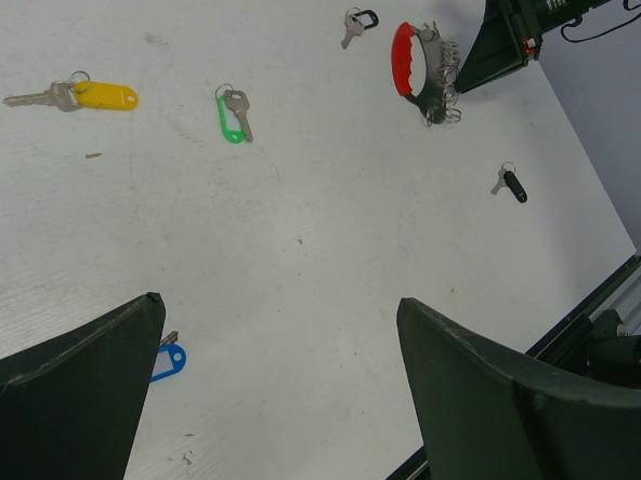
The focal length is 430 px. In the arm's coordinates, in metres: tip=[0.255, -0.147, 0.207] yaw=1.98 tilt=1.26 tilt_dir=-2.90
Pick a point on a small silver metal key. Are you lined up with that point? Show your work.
Small silver metal key: pixel (57, 95)
Spot straight below the gripper: (167, 355)
Offset right in the picture ≈ -0.105 m
Offset up in the picture ≈ 0.190 m
Picture right, in the arm's axes = (cos(yaw), sin(yaw)) = (cos(1.98), sin(1.98)) = (-0.398, 0.917)
Picture up, in the arm's axes = (-sin(yaw), cos(yaw)) = (-0.917, -0.398)
Move = offset right × picture right + offset up × picture up = -0.105 × (-0.398, 0.917) + 0.190 × (-0.917, -0.398) = (-0.132, -0.172) m
Goal = tip + move = (0.255, -0.147) + (-0.132, -0.172) = (0.123, -0.319) m
Length of the move = √((-0.132)² + (-0.172)²) = 0.217 m
Lined up (within 0.02 m)? 0.217 ≥ 0.02, so no
